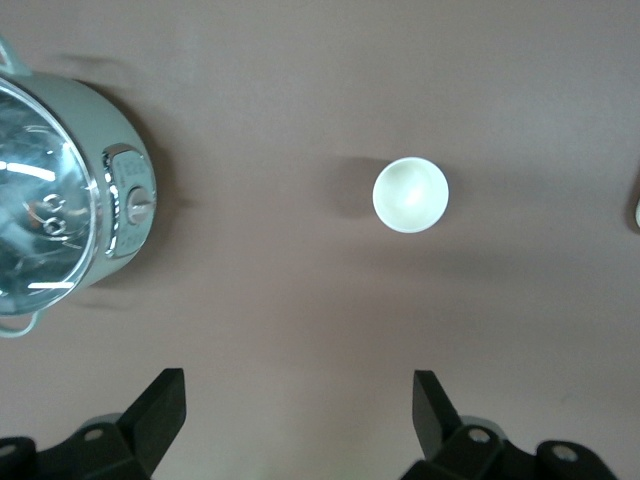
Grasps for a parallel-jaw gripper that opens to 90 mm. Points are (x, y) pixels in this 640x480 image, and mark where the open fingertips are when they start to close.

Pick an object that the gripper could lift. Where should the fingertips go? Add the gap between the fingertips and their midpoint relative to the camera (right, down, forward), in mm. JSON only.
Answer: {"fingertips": [[379, 224], [448, 178]], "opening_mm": 89, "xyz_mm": [99, -47, 428]}

